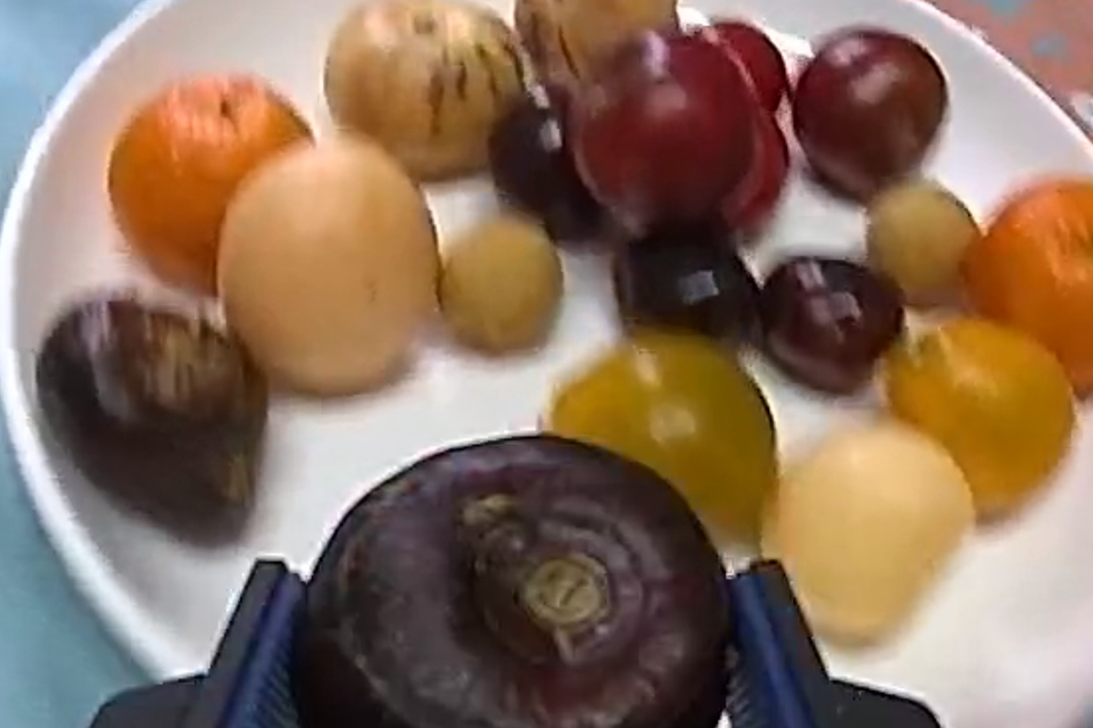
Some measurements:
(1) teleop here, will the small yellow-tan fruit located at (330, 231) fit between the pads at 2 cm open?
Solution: Nope
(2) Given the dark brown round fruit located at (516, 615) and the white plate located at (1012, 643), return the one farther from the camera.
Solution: The white plate, by depth.
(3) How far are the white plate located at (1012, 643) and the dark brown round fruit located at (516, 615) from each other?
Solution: About 15.1 cm apart.
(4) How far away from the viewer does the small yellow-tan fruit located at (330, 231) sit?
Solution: Estimated at 22.0 cm.
